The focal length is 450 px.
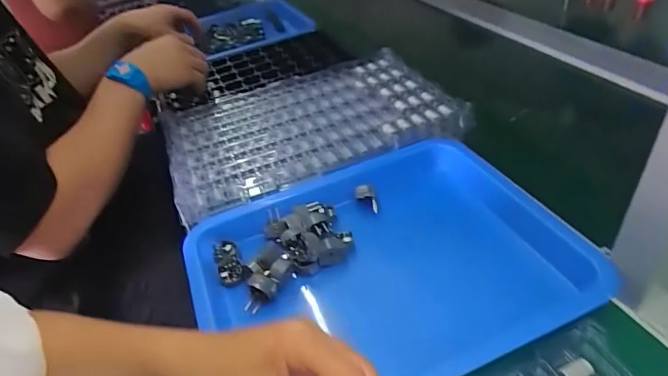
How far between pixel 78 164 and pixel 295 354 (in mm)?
560

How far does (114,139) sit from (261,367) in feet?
1.734

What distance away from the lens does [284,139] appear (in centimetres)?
57.3

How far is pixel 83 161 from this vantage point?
66.1 centimetres

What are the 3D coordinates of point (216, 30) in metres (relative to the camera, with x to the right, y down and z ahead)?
(-0.257, -0.344, 0.975)

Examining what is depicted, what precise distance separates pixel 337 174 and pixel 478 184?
0.524ft

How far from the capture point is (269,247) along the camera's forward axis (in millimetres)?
450

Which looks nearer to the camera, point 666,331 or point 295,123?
point 666,331

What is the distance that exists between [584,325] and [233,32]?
93.2cm

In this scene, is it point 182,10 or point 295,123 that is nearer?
point 295,123

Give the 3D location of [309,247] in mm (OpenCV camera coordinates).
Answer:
(-24, 59, 436)

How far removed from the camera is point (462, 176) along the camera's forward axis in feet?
1.666

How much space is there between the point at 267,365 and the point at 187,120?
47.6cm

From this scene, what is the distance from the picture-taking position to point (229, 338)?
0.890 ft

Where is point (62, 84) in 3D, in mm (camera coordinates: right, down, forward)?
(-501, -191, 823)

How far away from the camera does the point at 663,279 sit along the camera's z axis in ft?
1.183

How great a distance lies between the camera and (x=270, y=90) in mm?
696

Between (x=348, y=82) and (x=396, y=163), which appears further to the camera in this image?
(x=348, y=82)

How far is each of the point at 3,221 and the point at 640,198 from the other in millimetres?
604

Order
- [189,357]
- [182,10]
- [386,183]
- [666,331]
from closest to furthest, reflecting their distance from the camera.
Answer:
[189,357] < [666,331] < [386,183] < [182,10]

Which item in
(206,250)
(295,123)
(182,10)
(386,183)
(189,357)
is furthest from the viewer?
(182,10)

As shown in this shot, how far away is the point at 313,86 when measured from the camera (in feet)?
2.241

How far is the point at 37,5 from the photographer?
3.863 feet
